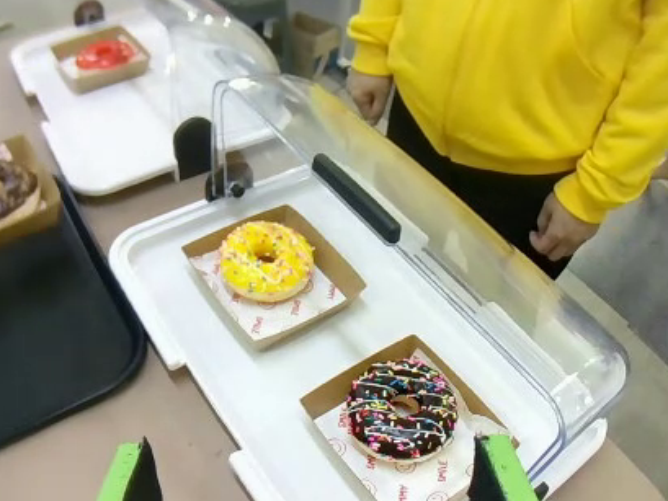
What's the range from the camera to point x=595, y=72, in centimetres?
About 56.0cm
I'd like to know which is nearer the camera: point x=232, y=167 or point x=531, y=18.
Point x=531, y=18
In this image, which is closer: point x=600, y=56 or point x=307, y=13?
Point x=600, y=56
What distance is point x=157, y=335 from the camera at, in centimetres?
About 51.6cm
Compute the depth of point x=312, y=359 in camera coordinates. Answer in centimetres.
About 53.7cm
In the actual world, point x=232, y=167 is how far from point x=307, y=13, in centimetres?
About 240.0cm
